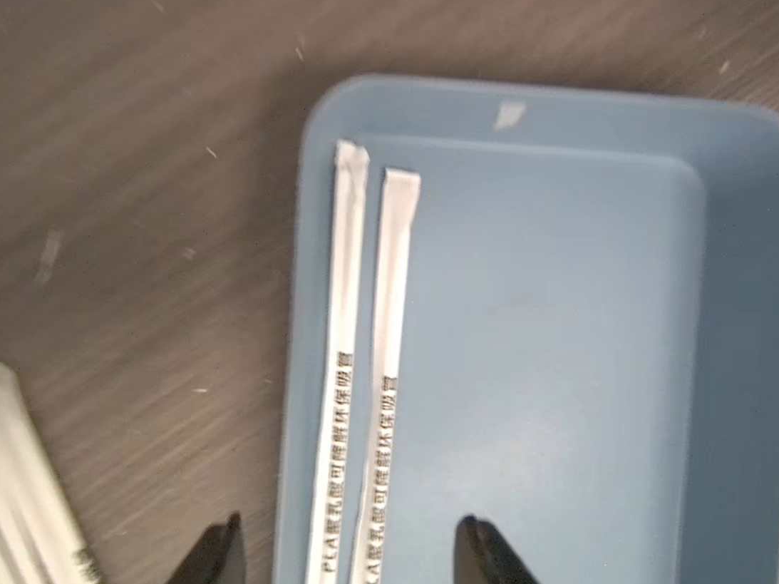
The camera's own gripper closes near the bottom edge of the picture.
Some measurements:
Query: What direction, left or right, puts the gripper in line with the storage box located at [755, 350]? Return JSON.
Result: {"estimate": "right"}
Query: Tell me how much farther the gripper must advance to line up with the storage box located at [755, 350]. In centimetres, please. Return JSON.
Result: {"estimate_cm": 9.1}
